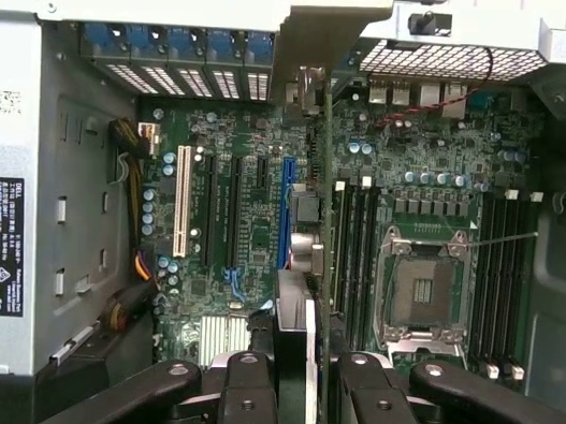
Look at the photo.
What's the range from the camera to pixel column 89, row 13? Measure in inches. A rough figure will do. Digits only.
7
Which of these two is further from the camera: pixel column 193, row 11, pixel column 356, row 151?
pixel column 356, row 151
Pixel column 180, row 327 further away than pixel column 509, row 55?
yes
